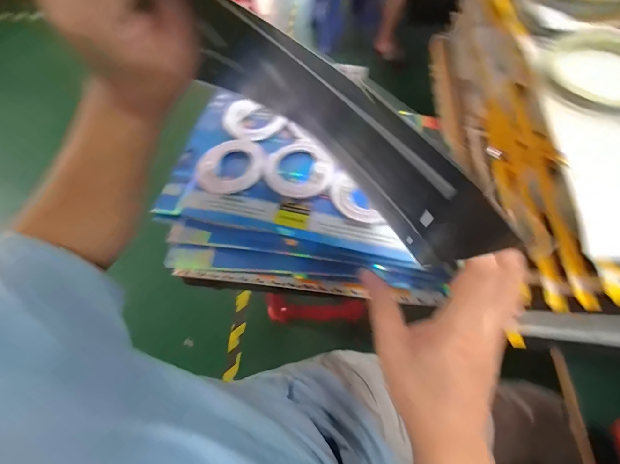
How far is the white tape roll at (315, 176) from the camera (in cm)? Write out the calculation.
Endpoints: (263, 169), (334, 169)
Actual size ≈ 13.8 cm
Size in pixels = 334 − 263 = 71 px
Focal length ≈ 310 px
Distance from the camera = focal length × actual size / size in pixels = 310 × 13.8 / 71 = 60.3 cm
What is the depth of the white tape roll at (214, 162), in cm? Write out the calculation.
Endpoints: (195, 168), (263, 167)
Actual size ≈ 13.6 cm
Size in pixels = √((263 − 195)² + (168 − 167)²) = 68 px
Distance from the camera = focal length × actual size / size in pixels = 310 × 13.6 / 68 = 62.0 cm
